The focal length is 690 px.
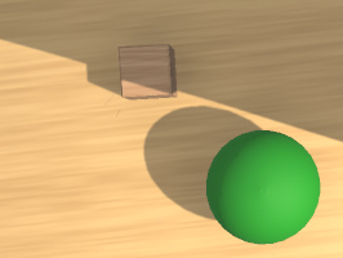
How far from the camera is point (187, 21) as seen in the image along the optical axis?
452 mm

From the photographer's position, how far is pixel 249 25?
44.7 cm

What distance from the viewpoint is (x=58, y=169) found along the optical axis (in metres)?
0.462

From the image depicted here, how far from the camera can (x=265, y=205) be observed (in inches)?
14.85

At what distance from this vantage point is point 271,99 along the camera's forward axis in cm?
44.4

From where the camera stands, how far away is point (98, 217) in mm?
458

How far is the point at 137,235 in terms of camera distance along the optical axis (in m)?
0.454

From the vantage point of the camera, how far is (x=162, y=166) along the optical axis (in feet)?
1.486
